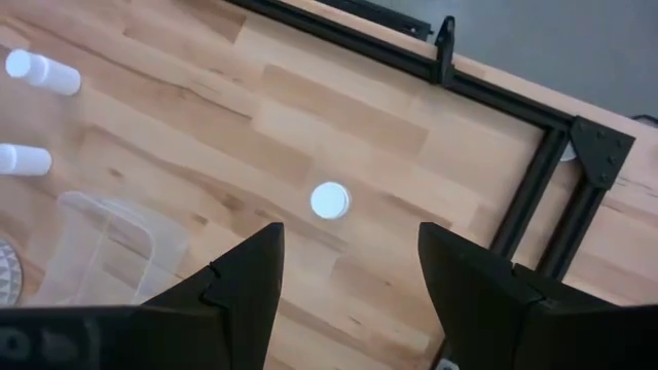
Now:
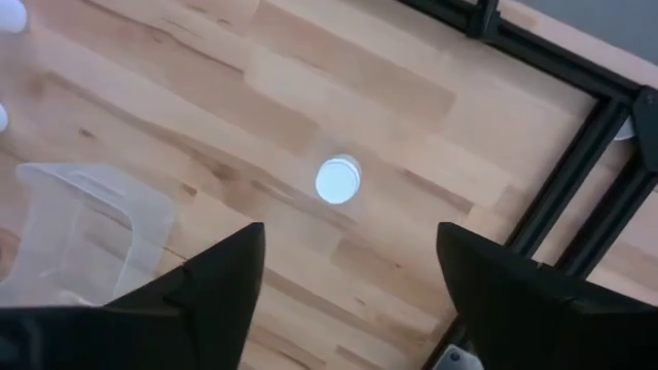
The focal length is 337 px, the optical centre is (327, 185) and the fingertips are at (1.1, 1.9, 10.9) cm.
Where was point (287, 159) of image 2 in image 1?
[287, 190]
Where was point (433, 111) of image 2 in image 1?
[410, 145]
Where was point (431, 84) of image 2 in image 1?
[406, 123]
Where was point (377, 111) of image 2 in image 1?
[363, 146]
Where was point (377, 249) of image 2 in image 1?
[369, 268]
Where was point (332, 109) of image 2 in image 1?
[325, 146]
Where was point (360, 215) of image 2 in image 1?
[351, 237]
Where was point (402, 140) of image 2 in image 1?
[386, 169]
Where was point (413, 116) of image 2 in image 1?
[394, 149]
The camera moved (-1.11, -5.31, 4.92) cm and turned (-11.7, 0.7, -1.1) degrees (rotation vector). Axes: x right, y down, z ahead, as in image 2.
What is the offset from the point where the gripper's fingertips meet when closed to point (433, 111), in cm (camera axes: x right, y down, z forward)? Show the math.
In image 1: (410, 145)
Lens distortion: small
Without the rotation = (410, 145) rotated by (11.7, -0.7, 1.1) degrees = (411, 74)
Shift in y = 74 - 111 = -37 px
Pixels from centre = 74 - 185 = -111 px
Depth = (focal length * move down - pixels from centre * move ahead) / shift = (337 * (-5.31) - (-111) * 4.92) / (-37) = (-1789.47 - (-546.12)) / (-37) = -1243.35 / (-37) = 33.6 cm
Right of the camera = (x - centre x) * depth / focal length = (433 - 327) * 33.6 / 337 = 10.6 cm
Down from the camera = (y - centre y) * depth / focal length = (111 - 185) * 33.6 / 337 = -7.4 cm
From the fingertips = (right, down, depth) - fingertips = (10.6, -7.4, 33.6) - (1.1, 1.9, 10.9) = (9.5, -9.3, 22.7) cm
If I closed now, would that point be between the fingertips? no
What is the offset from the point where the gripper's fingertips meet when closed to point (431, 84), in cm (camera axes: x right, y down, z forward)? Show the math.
In image 1: (406, 123)
Lens distortion: small
Without the rotation = (406, 123) rotated by (11.7, -0.7, 1.1) degrees = (408, 50)
Shift in y = 50 - 84 = -34 px
Pixels from centre = 50 - 185 = -135 px
Depth = (focal length * move down - pixels from centre * move ahead) / shift = (337 * (-5.31) - (-135) * 4.92) / (-34) = (-1789.47 - (-664.2)) / (-34) = -1125.27 / (-34) = 33.1 cm
Right of the camera = (x - centre x) * depth / focal length = (431 - 327) * 33.1 / 337 = 10.2 cm
Down from the camera = (y - centre y) * depth / focal length = (84 - 185) * 33.1 / 337 = -9.9 cm
From the fingertips = (right, down, depth) - fingertips = (10.2, -9.9, 33.1) - (1.1, 1.9, 10.9) = (9.1, -11.8, 22.2) cm
If I closed now, would that point be between the fingertips? no
